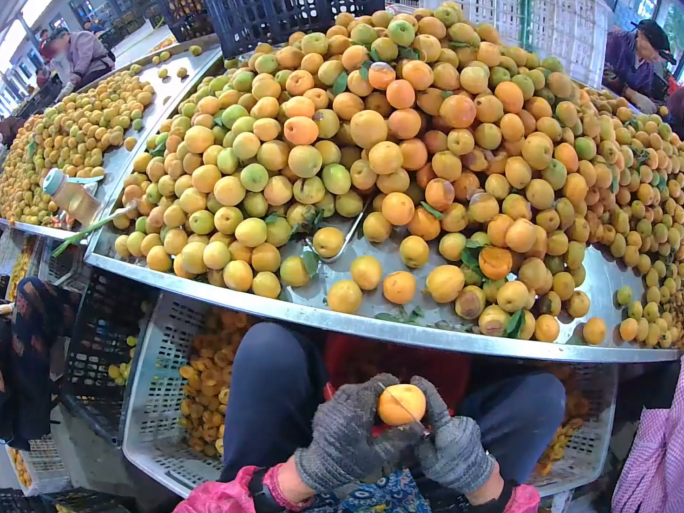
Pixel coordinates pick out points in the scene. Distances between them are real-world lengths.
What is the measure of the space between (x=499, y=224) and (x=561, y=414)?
0.30 metres

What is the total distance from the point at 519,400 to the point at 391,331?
218 mm

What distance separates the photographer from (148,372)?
0.56 meters

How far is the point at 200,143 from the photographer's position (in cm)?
43.6

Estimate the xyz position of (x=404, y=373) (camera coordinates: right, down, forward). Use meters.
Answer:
(0.176, 0.322, 0.734)

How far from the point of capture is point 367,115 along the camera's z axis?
0.40 m

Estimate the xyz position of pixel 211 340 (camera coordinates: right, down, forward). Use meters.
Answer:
(-0.378, 0.242, 0.745)

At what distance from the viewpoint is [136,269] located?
0.43 m

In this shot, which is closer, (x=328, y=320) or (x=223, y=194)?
(x=328, y=320)

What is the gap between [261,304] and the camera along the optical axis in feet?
1.29

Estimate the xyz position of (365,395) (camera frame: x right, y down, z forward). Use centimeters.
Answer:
(2.4, 13.3, 25.2)

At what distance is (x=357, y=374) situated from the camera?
0.78m

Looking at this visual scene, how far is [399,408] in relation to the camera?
0.24 metres

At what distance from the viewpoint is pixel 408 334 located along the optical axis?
14.02 inches

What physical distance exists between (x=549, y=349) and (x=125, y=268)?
2.411ft

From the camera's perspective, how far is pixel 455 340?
349 mm

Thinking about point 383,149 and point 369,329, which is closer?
point 369,329

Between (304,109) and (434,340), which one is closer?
(434,340)

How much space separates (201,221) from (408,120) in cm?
37.1

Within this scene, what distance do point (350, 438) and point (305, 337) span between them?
195 mm

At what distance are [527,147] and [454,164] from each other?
0.13 m
